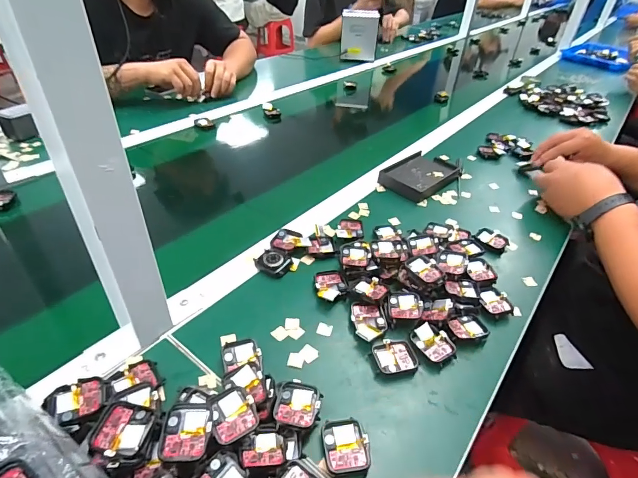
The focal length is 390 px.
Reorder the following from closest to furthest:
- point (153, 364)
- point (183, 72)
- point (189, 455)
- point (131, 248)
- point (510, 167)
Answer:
point (189, 455), point (131, 248), point (153, 364), point (510, 167), point (183, 72)

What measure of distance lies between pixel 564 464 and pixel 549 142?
2.840 ft

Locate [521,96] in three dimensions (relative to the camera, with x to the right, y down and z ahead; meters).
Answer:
(0.575, -0.405, 1.103)

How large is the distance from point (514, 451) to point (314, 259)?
0.933 meters

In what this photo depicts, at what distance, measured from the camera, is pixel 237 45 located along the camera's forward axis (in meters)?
1.151

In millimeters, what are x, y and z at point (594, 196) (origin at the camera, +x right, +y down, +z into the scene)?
(410, -63, 577)

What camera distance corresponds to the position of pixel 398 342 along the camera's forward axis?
1.353ft

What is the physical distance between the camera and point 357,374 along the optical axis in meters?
0.391

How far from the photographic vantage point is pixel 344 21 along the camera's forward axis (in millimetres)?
1309

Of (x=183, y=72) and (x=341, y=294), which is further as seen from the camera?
(x=183, y=72)

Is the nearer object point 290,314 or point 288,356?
point 288,356

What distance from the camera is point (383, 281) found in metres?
0.477

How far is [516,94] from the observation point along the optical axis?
1130 mm

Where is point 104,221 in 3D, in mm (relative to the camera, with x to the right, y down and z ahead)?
(-171, -14, 306)

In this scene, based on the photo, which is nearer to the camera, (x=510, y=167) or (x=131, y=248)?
(x=131, y=248)

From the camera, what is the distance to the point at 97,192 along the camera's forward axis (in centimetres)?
29.2

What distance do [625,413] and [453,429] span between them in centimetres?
45.4

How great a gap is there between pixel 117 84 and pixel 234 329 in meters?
0.763

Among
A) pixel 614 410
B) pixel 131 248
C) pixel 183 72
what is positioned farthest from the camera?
pixel 183 72

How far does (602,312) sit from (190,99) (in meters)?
0.981

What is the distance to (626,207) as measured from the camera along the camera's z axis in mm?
541

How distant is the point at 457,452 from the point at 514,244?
13.49 inches

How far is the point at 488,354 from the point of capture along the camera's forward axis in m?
0.419
